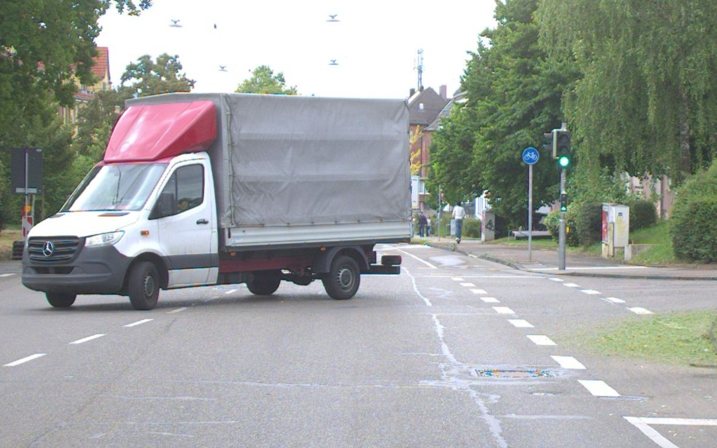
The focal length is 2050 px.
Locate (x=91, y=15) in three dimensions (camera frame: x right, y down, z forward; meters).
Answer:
(-7.17, -5.56, 55.59)

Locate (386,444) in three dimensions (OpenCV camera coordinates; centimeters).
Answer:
(19, 150, 1399)

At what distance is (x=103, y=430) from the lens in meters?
14.3

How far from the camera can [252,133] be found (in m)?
30.8

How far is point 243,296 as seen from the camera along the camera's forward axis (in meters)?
32.7

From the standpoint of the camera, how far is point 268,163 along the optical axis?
31.2m

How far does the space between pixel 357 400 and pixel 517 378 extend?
9.32 feet

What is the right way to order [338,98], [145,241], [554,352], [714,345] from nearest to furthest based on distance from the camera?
[554,352], [714,345], [145,241], [338,98]

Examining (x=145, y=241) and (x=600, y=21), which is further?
(x=600, y=21)

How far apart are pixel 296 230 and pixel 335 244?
825mm

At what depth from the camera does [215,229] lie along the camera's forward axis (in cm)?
3028

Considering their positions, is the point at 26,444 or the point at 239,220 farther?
the point at 239,220

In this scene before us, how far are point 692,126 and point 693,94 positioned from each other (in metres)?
1.00

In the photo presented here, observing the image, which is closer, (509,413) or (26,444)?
(26,444)

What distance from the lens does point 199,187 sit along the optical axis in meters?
30.9

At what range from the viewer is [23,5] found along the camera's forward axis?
49.2 m

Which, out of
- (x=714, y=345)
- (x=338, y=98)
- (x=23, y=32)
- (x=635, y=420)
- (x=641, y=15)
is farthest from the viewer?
(x=641, y=15)

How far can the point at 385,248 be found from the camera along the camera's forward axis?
3324 cm

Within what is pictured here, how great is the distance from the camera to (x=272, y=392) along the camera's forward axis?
17.4 meters

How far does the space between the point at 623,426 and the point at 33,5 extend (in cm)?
3559

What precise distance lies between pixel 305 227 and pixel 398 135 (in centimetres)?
263

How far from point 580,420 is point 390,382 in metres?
3.10

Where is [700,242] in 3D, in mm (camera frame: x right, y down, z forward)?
(7656, 422, 45725)
